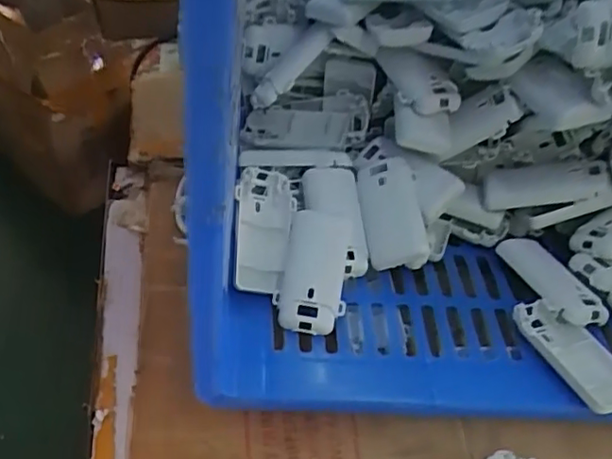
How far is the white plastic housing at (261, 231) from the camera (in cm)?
47.1
